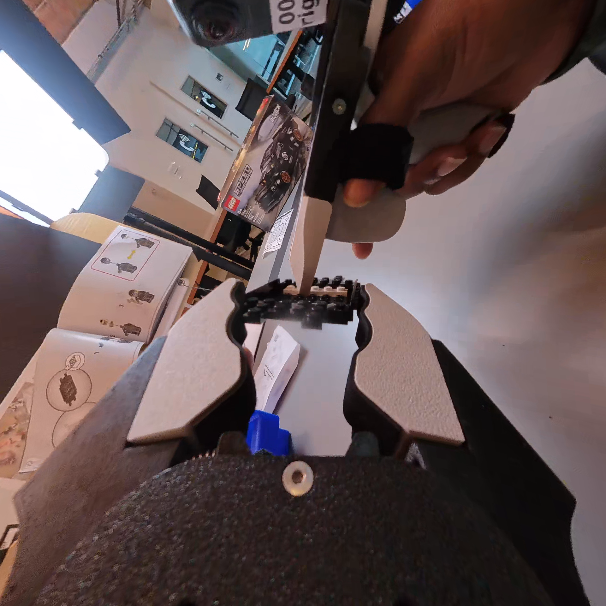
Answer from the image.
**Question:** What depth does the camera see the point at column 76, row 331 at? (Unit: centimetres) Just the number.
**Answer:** 37.2

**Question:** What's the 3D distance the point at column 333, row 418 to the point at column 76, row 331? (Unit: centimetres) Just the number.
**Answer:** 38.9

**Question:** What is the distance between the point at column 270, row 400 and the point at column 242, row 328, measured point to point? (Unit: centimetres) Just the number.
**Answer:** 25.2

